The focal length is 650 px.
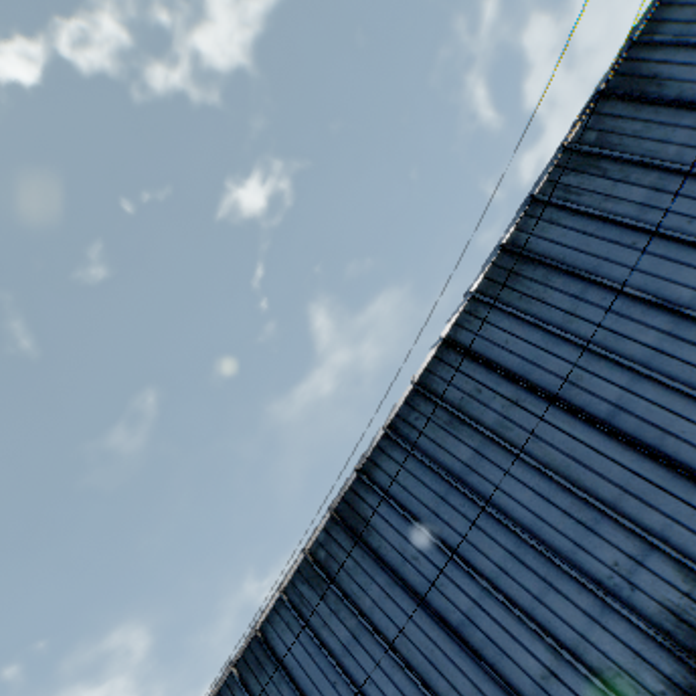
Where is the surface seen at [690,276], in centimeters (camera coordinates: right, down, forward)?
(726, -138, 1453)

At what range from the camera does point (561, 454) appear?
14688 millimetres

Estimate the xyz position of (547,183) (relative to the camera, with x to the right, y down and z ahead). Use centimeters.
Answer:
(513, -409, 1788)

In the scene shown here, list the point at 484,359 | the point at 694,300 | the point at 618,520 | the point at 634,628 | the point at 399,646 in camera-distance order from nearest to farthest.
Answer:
the point at 634,628, the point at 618,520, the point at 694,300, the point at 399,646, the point at 484,359

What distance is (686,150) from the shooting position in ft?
51.7

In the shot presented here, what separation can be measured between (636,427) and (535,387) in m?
2.49

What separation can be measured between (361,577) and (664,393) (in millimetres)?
8572

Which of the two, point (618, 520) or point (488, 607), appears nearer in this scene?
point (618, 520)

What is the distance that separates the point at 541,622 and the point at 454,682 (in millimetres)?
2533

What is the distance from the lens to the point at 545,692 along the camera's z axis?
1281 cm

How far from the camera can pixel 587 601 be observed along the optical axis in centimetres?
1306

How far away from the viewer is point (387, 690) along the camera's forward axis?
1497cm

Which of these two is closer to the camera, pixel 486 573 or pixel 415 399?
pixel 486 573

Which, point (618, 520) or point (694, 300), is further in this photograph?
point (694, 300)

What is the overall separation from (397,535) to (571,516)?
455 centimetres

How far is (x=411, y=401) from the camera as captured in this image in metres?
17.9

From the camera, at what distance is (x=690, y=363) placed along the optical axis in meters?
13.8

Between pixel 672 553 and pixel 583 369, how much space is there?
4504 mm

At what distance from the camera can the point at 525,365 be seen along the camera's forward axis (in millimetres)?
16173

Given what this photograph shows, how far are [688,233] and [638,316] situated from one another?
201 centimetres

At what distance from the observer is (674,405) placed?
44.7ft

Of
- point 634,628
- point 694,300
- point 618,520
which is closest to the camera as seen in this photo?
point 634,628

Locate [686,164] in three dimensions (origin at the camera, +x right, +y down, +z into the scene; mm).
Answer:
(7524, -3910, 15619)
